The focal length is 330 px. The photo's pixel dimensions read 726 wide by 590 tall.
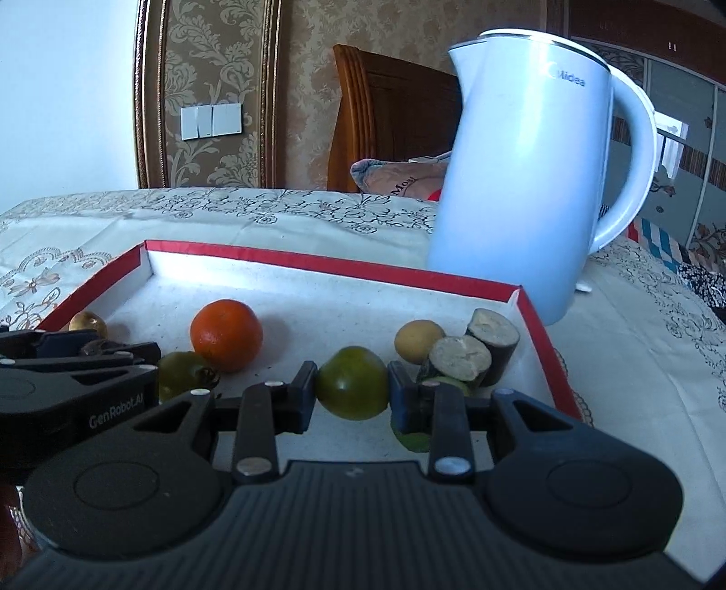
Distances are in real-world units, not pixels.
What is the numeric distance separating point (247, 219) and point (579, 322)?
1.278 ft

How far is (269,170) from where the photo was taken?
1.00m

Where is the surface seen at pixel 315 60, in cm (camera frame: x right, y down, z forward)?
(-12.3, -75.5, 94.6)

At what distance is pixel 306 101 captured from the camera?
3.298 feet

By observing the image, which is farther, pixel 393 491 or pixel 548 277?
pixel 548 277

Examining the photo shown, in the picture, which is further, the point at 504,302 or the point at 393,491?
the point at 504,302

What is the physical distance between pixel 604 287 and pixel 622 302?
0.108 ft

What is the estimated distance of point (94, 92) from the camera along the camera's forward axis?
0.58m

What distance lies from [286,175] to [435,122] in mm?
669

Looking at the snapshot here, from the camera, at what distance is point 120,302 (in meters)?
0.23

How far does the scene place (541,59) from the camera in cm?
17.4

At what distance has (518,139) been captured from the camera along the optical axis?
0.694 ft

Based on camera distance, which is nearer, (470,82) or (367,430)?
(367,430)

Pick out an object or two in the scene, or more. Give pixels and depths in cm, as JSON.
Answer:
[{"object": "white electric kettle", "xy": [527, 182], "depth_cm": 22.0}, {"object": "green round fruit", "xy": [352, 384], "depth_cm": 12.7}, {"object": "small yellowish fruit", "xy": [416, 341], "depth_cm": 19.7}]

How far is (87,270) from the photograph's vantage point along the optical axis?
11.01 inches

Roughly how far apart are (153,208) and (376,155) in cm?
83.4

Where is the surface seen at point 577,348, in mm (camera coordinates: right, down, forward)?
(186, 51, 232)

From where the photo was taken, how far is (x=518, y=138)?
211 mm
